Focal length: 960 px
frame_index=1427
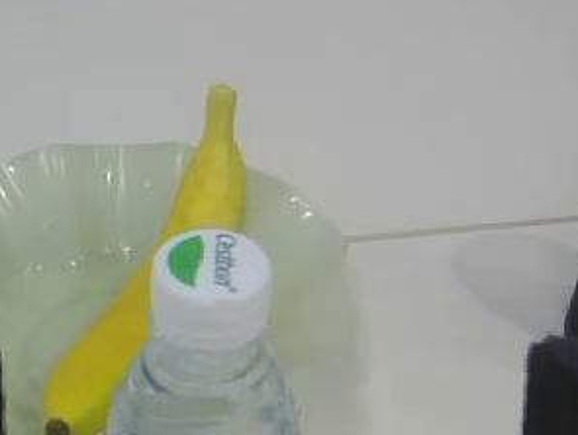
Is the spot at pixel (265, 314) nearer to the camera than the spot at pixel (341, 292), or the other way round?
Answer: The spot at pixel (265, 314)
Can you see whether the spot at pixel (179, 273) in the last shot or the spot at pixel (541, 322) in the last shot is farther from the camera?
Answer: The spot at pixel (541, 322) in the last shot
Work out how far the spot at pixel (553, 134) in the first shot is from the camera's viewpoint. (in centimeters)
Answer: 70.0 cm
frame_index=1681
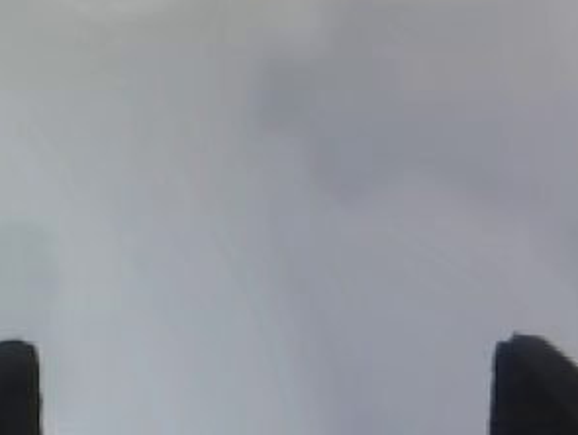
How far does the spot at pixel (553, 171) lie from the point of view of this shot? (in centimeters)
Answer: 30.9 cm
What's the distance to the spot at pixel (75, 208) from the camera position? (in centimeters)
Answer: 30.4 cm
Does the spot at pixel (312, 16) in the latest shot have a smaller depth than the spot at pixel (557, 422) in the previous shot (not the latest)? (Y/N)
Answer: N
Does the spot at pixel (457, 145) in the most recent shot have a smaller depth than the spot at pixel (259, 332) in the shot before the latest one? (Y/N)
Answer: N
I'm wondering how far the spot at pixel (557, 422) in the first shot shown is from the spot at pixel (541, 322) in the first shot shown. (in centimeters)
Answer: 43.1 cm
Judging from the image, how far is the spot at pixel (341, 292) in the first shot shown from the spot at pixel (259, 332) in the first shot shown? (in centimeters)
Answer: 26.4 cm
